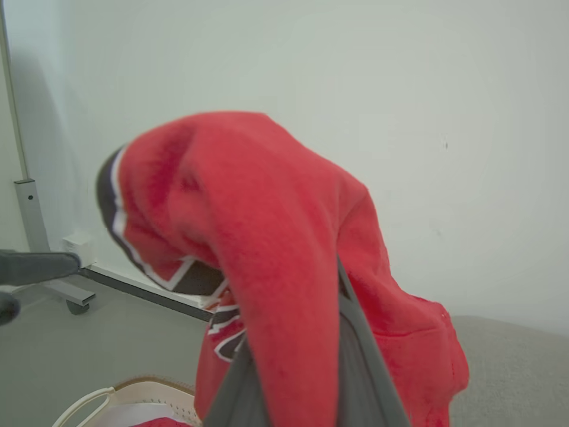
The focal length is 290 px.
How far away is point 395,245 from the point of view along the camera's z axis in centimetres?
59.6

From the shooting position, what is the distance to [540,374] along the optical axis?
0.996 feet

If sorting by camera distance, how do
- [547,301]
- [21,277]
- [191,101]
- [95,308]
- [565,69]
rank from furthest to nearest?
[95,308] → [191,101] → [547,301] → [565,69] → [21,277]

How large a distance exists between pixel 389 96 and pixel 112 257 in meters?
0.95

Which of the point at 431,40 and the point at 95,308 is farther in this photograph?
the point at 95,308

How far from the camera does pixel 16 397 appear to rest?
2.021 feet

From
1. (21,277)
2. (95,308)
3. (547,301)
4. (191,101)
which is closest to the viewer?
(21,277)

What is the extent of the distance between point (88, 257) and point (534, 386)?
1173 millimetres

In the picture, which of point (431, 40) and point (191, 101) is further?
point (191, 101)

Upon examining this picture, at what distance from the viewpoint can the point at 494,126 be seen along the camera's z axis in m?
0.47

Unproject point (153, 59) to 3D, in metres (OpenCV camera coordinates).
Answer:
(-0.305, -0.360, 0.725)

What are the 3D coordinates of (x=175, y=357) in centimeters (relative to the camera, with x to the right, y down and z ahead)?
(-28.5, 37.5, 75.2)

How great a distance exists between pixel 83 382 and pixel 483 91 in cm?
102.3

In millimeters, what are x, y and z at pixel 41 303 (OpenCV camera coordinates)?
(-750, 277, 916)

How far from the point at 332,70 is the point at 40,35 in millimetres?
843

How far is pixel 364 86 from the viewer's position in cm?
55.0

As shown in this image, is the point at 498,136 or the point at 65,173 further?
the point at 65,173

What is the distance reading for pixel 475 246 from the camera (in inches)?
20.91

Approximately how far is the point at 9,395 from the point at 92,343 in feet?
0.63

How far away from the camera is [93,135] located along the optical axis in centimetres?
86.9

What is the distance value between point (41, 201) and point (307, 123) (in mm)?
1002

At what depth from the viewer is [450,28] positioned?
470mm

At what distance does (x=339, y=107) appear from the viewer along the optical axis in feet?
1.90
